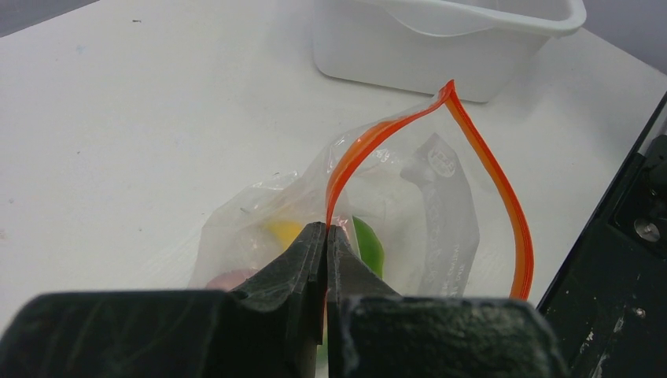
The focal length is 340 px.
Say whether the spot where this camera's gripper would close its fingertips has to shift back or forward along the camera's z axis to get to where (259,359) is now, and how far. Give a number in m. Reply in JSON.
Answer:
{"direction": "back", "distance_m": 0.099}

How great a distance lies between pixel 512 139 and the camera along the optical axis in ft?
1.489

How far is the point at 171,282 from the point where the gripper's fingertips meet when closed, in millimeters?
242

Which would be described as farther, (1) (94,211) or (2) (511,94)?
(2) (511,94)

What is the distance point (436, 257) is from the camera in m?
0.367

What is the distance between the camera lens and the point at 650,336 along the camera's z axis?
347mm

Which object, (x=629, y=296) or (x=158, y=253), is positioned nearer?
(x=158, y=253)

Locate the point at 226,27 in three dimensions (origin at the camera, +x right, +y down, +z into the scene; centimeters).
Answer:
(-16.2, -24.2, 49.5)

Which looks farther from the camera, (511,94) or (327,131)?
(511,94)

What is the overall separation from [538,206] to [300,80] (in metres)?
0.342

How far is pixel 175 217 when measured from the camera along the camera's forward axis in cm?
35.3

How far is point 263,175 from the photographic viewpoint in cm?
38.8

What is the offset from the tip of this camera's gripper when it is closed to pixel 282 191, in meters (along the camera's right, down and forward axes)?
(-0.056, -0.018, 0.229)

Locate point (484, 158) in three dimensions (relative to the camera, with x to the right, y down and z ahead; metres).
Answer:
(0.187, -0.044, 0.433)

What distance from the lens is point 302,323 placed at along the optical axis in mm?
75

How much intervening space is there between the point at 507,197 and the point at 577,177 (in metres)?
0.111

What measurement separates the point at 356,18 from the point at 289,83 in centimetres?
13.3

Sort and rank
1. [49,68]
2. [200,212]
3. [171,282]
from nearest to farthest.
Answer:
[171,282], [200,212], [49,68]

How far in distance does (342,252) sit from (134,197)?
332mm

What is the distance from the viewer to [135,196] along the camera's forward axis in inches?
14.16

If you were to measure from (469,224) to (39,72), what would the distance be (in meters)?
0.553

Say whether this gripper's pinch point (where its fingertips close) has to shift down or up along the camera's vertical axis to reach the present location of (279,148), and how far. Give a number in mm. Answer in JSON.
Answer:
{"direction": "up", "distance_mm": 70}

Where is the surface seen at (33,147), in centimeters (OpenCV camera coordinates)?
(-33.6, -5.0, 37.2)

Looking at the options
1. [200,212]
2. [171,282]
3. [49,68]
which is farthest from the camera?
[49,68]

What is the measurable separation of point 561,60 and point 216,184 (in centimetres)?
56.2

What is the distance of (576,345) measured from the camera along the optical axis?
33.5 cm

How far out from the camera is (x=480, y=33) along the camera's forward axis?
358mm
